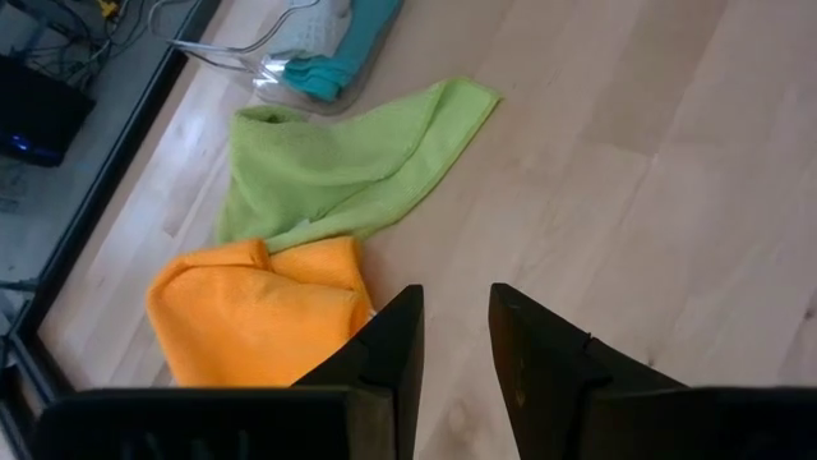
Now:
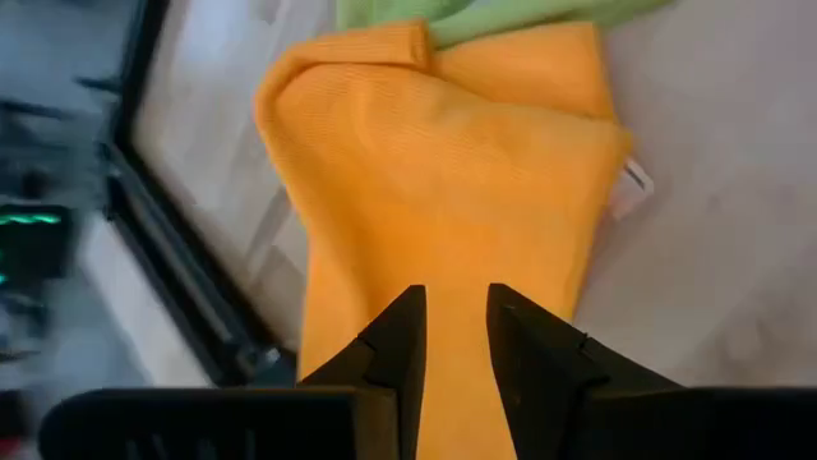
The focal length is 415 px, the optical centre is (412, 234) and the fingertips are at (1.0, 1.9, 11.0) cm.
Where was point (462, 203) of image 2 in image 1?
[278, 348]
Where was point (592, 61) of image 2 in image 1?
[351, 258]
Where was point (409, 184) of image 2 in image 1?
[244, 337]
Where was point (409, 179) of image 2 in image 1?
[247, 336]
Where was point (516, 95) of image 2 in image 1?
[313, 279]
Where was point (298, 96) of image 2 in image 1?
[178, 287]
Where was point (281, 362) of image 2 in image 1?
out of view
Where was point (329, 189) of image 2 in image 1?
[196, 349]
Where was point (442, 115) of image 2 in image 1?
[267, 294]
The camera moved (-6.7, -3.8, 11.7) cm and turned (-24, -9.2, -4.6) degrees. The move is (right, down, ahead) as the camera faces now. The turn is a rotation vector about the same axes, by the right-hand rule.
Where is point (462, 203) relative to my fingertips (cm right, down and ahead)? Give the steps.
Match in image 1: (278, 348)
Lens distortion: small
Corrected for the turn = (278, 348) rotated by (24, 9.2, 4.6) degrees = (350, 162)
Disparity in x = 350 - 462 = -112 px
Pixels from centre = 350 - 412 = -62 px
Depth = (focal length · move right - pixels from centre · move ahead) / disparity = (415 · (-6.7) - (-62) · 11.7) / (-112) = (-2780.5 - (-725.4)) / (-112) = -2055.1 / (-112) = 18.3 cm
Right of the camera = (x - centre x) · depth / focal length = (462 - 412) · 18.3 / 415 = 2.2 cm
Down from the camera = (y - centre y) · depth / focal length = (203 - 234) · 18.3 / 415 = -1.4 cm
From the fingertips = (right, down, depth) - fingertips = (2.2, -1.4, 18.3) - (1.0, 1.9, 11.0) = (1.2, -3.3, 7.3) cm
Between the fingers? no
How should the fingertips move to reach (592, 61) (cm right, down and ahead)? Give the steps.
Match in image 1: (351, 258)
Lens distortion: small
Corrected for the turn = (351, 258) rotated by (24, 9.2, 4.6) degrees = (423, 75)
Disparity in x = 423 - 592 = -169 px
Pixels from centre = 423 - 412 = 11 px
Depth = (focal length · move right - pixels from centre · move ahead) / disparity = (415 · (-6.7) - 11 · 11.7) / (-169) = (-2780.5 - 128.7) / (-169) = -2909.2 / (-169) = 17.2 cm
Right of the camera = (x - centre x) · depth / focal length = (592 - 412) · 17.2 / 415 = 7.5 cm
Down from the camera = (y - centre y) · depth / focal length = (61 - 234) · 17.2 / 415 = -7.2 cm
From the fingertips = (right, down, depth) - fingertips = (7.5, -7.2, 17.2) - (1.0, 1.9, 11.0) = (6.5, -9.1, 6.2) cm
Between the fingers? no
